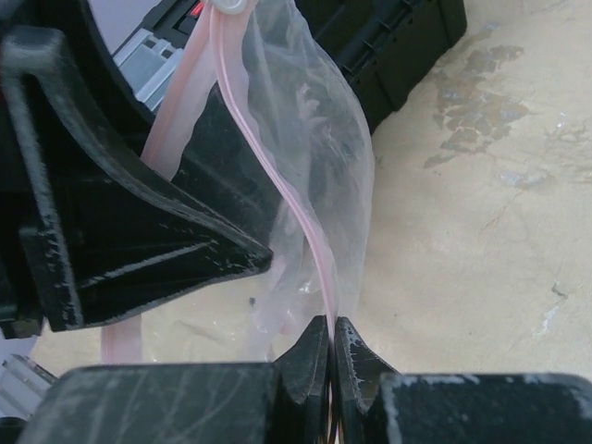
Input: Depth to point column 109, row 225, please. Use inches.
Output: 5.7 in
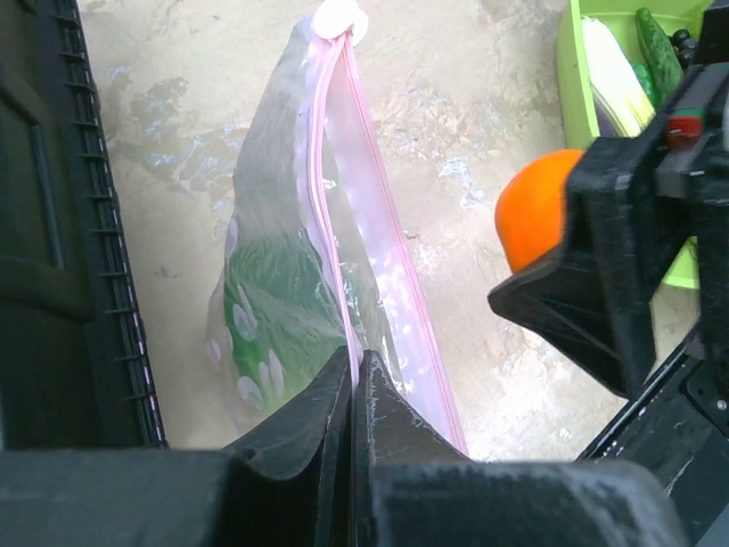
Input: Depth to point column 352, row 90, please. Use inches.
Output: 6.0 in
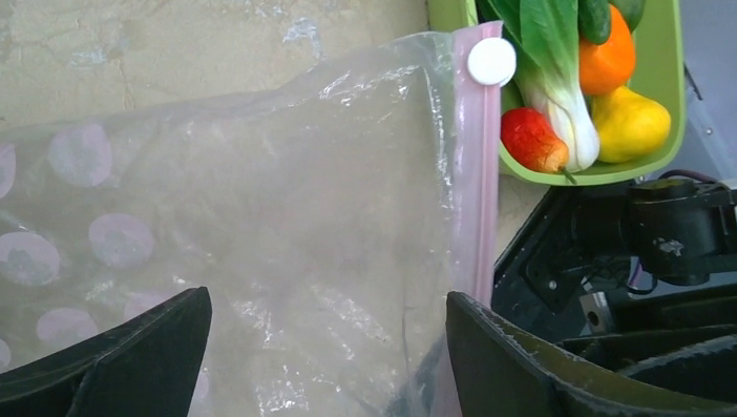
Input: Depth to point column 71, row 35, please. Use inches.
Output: 11.6 in
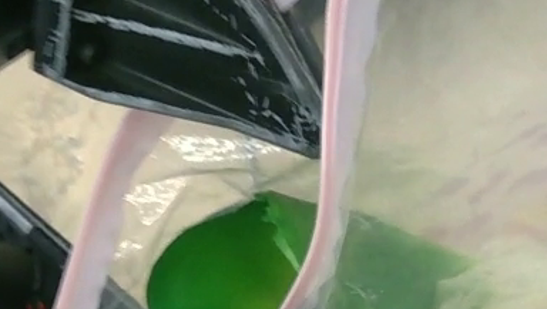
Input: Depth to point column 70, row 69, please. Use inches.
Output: 6.6 in
